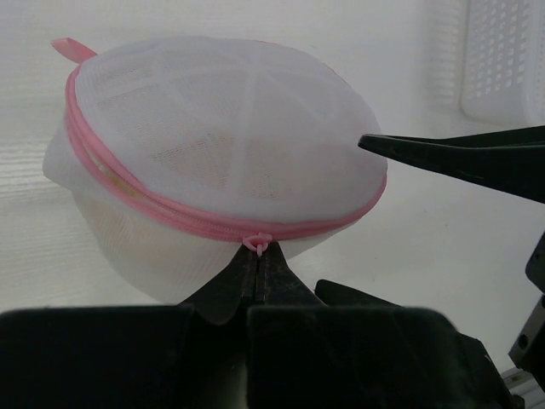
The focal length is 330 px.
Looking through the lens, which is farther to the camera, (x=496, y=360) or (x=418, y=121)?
(x=496, y=360)

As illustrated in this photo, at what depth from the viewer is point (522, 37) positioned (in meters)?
0.319

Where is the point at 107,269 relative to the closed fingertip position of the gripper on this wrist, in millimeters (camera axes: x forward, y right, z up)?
(131, -136, -35)

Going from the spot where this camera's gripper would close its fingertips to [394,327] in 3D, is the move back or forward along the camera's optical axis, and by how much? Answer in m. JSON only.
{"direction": "back", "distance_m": 0.117}

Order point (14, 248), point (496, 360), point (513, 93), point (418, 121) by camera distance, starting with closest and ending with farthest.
1. point (14, 248)
2. point (513, 93)
3. point (418, 121)
4. point (496, 360)

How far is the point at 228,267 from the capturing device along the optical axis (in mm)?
106

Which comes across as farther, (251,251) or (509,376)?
(509,376)

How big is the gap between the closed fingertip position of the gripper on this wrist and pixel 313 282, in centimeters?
22.0

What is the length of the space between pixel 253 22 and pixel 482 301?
456 mm

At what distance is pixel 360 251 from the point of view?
14.75 inches

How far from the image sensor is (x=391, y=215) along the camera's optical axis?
1.266ft

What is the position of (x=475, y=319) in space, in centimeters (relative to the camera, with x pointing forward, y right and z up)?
(45.6, 27.7, -15.2)

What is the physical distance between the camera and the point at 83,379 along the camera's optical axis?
30mm

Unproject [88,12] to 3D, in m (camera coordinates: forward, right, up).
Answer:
(0.258, -0.146, 0.154)

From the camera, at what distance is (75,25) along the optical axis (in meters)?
0.256

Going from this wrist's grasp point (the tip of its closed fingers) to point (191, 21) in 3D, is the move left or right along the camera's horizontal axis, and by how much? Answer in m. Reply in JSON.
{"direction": "left", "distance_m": 0.067}

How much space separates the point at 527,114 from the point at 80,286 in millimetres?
432

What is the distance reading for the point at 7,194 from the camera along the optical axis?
0.818 ft

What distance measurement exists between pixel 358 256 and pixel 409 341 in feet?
1.161

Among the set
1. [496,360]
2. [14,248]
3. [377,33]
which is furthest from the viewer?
[496,360]

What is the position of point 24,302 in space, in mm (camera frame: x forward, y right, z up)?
(260, -198, -74)

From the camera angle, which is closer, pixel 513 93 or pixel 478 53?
pixel 513 93

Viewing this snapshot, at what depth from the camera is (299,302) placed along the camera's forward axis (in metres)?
0.079

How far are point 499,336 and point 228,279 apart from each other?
0.536 metres

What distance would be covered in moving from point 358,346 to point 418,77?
42.1cm

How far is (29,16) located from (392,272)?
0.416 metres

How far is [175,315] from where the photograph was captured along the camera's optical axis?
3.5cm
